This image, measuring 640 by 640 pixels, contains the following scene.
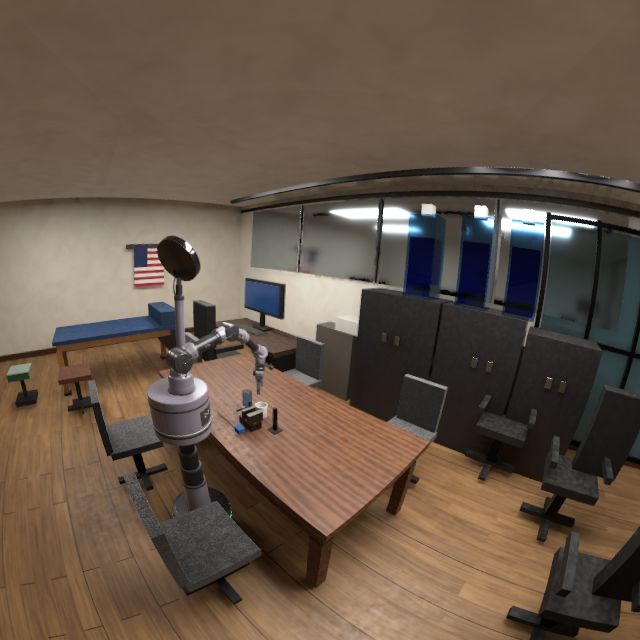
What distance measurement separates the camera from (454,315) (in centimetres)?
267.0

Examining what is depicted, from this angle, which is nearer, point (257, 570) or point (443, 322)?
point (257, 570)

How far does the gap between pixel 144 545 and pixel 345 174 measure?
4.470m

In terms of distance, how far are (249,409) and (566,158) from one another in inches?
128.68

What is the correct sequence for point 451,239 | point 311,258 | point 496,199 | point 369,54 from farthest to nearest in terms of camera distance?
point 311,258, point 451,239, point 496,199, point 369,54

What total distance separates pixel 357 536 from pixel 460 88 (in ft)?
10.090

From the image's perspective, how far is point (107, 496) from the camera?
5.434 ft

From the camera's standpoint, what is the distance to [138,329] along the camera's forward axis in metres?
3.655

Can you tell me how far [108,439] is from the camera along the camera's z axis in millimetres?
1569

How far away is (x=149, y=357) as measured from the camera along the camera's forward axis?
4.695 metres

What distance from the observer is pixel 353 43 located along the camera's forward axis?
980 mm

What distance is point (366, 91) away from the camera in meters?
1.465

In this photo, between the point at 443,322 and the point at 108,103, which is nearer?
the point at 108,103

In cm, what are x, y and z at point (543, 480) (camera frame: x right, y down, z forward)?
(166.4, 119.5, 148.4)

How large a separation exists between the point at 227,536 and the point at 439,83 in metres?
2.794

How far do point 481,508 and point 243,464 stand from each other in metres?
2.049

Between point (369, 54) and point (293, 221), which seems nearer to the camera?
point (369, 54)

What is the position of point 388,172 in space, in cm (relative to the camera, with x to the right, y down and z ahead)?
(72.0, -155.0, 273.8)

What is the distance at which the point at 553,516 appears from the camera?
1449mm

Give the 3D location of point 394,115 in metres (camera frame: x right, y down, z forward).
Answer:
(0.556, -1.527, 1.756)

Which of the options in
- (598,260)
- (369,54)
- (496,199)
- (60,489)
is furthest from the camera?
(496,199)

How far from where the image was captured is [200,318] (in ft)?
10.978

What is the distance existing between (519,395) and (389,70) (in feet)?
9.201
